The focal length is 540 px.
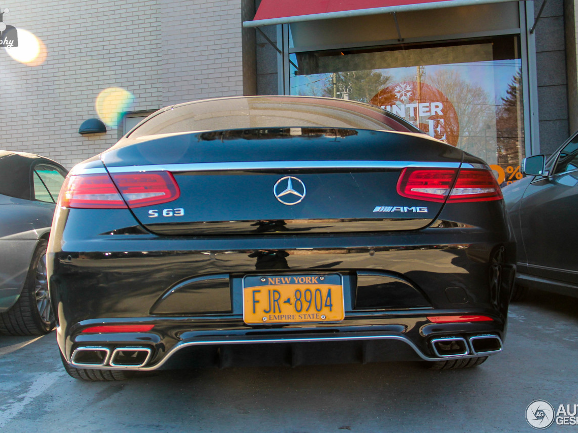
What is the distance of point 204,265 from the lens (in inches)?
73.0

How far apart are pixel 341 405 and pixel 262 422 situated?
362mm

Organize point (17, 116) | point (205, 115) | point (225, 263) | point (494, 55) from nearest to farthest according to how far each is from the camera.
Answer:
point (225, 263), point (205, 115), point (494, 55), point (17, 116)

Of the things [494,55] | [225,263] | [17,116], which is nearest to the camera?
[225,263]

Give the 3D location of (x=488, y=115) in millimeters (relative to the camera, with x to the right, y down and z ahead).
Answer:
(2957, -1491, 8080)

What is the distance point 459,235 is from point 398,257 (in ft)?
0.83

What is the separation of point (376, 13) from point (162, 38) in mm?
3385

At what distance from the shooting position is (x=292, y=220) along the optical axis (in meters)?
1.90

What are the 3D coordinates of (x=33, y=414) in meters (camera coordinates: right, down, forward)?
(-1.07, 0.83, 2.24)

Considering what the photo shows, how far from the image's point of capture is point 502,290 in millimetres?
2023

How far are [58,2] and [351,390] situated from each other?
31.1 feet

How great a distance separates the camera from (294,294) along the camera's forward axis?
1.87 m

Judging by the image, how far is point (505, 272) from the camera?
2037 mm

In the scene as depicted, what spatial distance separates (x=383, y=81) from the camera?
333 inches

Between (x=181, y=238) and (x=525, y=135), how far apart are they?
7247 millimetres

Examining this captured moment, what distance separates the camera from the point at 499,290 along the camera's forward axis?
2013 millimetres

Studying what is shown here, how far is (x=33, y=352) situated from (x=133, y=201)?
187 cm

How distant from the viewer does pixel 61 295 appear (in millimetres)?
1923

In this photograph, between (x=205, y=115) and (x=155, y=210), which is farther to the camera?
(x=205, y=115)

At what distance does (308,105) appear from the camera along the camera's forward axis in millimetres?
2722

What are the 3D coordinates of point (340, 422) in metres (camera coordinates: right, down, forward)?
(0.20, 0.80, 2.10)

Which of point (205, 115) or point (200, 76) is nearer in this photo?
point (205, 115)

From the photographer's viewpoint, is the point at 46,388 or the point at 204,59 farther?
the point at 204,59
